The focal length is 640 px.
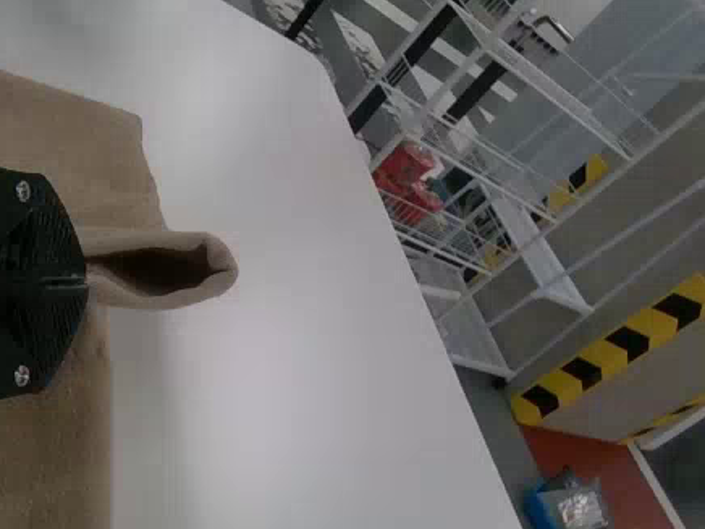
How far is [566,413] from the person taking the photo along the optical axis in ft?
8.037

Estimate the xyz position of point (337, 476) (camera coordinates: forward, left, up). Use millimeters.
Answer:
(448, 11, -150)

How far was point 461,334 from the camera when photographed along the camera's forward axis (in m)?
2.383

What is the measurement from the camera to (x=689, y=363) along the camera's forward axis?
2.375 m

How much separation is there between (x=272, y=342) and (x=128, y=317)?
12.1 centimetres

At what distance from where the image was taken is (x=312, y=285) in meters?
0.586

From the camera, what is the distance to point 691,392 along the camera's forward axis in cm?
260.3

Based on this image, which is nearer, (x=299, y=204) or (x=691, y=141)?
(x=299, y=204)

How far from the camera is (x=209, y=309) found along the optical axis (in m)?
0.475

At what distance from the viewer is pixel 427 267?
8.224 ft

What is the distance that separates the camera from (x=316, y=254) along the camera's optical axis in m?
0.625

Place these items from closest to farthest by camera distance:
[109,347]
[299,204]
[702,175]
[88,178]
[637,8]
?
[109,347] < [88,178] < [299,204] < [702,175] < [637,8]

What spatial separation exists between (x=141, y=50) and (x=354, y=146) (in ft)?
1.032

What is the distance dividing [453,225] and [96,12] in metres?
1.842

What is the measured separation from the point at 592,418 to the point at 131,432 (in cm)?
249.2

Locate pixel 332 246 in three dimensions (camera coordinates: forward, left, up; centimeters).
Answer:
(65.6, 2.2, 1.8)

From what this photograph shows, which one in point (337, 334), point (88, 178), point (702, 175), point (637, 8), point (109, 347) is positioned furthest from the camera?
point (637, 8)

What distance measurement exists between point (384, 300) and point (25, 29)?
42.5 cm

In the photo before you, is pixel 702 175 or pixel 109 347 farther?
pixel 702 175

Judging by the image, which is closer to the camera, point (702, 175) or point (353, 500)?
point (353, 500)

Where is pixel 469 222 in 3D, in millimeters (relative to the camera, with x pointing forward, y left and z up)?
(2314, -411, 149)

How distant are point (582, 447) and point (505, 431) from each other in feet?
1.719

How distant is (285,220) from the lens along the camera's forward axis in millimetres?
631
